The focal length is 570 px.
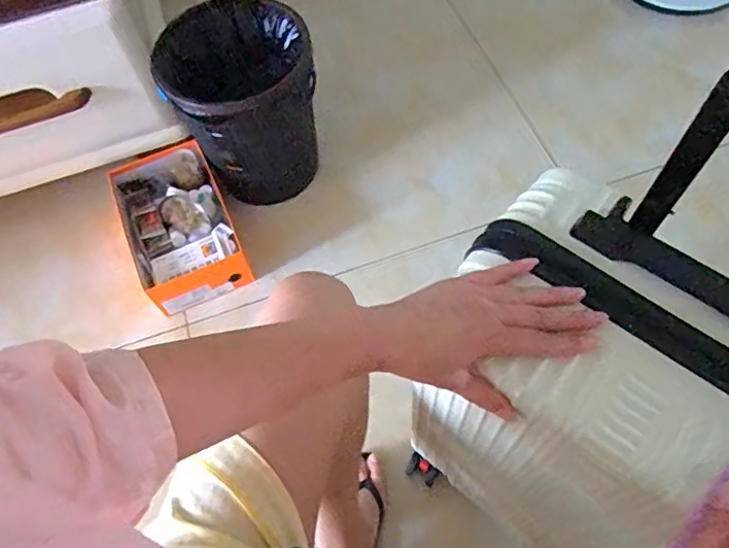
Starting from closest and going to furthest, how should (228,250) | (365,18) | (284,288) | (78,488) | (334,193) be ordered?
(78,488) < (284,288) < (228,250) < (334,193) < (365,18)

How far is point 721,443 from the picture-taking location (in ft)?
1.286

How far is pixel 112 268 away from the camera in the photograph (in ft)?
3.574

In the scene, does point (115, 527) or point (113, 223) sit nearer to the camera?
point (115, 527)

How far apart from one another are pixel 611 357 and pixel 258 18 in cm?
82.1

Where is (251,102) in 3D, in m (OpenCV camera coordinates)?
(-0.183, -0.278, 0.926)

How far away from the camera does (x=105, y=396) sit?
0.328m

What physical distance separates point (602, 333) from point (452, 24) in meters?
1.210

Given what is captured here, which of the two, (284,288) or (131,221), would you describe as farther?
(131,221)

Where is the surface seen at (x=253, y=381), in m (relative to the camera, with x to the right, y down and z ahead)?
(-0.077, 0.075, 0.397)

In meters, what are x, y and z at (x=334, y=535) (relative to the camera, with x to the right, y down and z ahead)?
(-0.039, 0.331, 0.725)

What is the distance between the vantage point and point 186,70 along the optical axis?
3.170ft

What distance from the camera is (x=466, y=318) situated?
421mm

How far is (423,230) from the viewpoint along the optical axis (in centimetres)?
111.0

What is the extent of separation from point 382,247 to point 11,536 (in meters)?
0.890

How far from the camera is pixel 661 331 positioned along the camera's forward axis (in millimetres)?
459

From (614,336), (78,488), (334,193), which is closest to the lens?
(78,488)

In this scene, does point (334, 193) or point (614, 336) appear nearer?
point (614, 336)

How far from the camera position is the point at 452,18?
57.12 inches

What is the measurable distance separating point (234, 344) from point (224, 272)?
2.060 ft

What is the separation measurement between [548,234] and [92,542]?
1.282ft

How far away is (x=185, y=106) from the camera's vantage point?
893 millimetres

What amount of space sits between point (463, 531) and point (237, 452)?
50.9 cm
